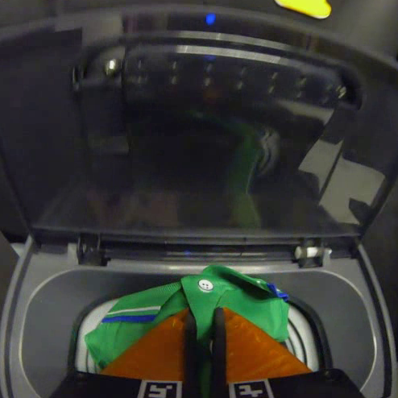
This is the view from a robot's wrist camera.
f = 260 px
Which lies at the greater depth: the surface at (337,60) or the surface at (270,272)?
the surface at (270,272)
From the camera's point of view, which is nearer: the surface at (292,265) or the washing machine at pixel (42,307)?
the washing machine at pixel (42,307)
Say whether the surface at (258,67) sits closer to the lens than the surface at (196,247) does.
yes
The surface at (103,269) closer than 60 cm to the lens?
yes
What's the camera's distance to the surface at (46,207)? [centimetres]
24.0 cm
